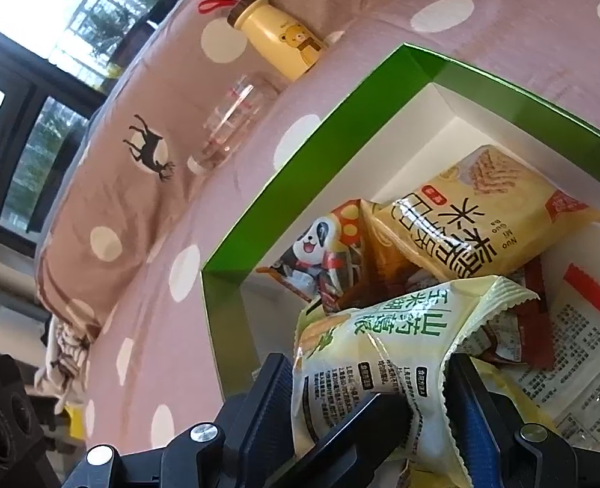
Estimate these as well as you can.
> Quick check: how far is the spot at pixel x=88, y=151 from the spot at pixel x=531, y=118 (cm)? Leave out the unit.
65.3
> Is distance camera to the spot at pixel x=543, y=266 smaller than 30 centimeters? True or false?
True.
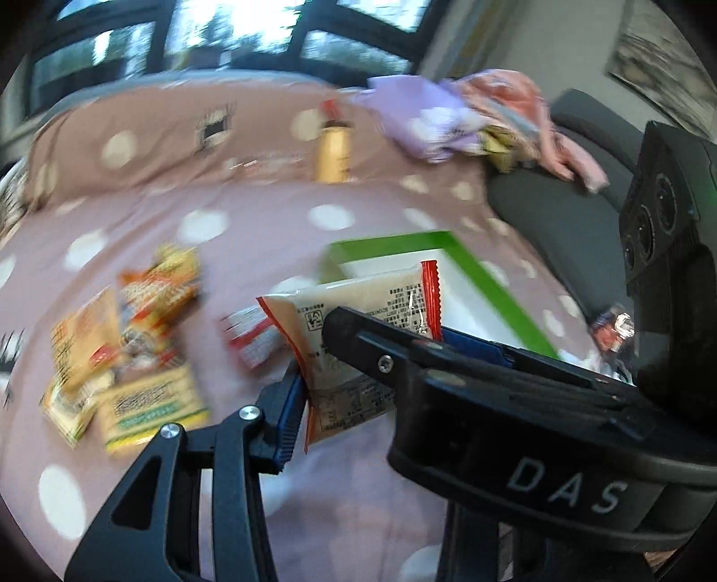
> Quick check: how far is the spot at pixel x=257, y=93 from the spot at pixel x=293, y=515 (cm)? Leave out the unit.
64.1
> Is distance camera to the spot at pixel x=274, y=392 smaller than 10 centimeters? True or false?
True.
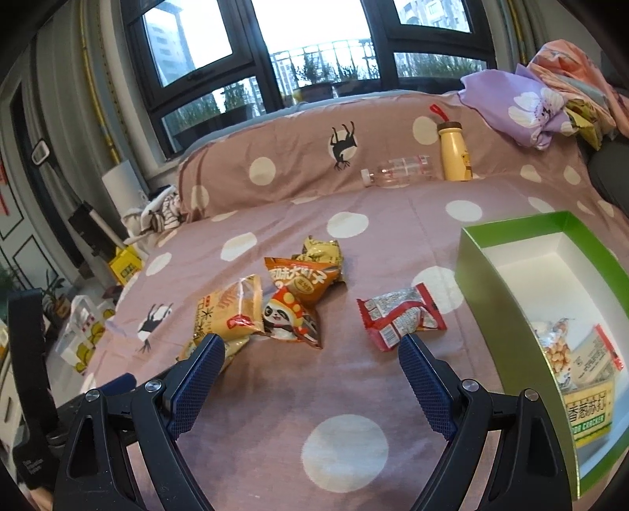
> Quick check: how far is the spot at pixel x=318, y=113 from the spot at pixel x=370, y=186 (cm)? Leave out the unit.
21.8
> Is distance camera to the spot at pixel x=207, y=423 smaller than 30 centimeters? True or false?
True.
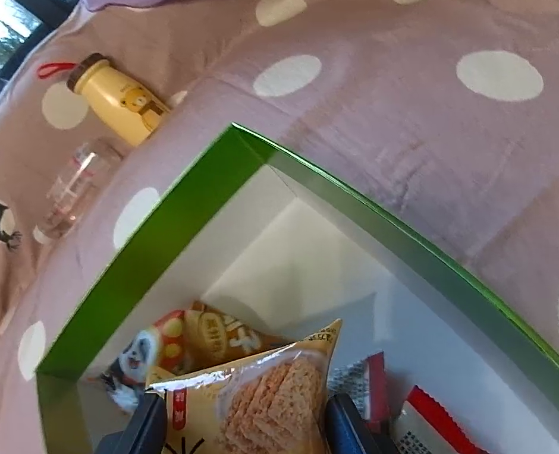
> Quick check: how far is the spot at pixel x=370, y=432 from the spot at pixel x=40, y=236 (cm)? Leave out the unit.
51.9
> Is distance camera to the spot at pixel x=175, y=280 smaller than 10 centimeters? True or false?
False.
